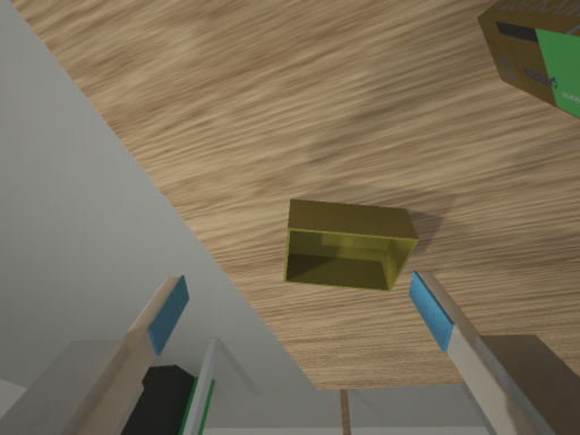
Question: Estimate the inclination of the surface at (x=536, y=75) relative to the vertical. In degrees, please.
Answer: 0

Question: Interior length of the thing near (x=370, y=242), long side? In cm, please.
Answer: 7

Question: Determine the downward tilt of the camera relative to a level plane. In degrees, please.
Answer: 49

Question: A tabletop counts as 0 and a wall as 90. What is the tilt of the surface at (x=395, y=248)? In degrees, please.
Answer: 90

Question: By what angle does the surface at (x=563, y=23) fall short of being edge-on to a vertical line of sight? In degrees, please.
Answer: 0

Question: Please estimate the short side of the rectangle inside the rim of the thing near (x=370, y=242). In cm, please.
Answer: 5

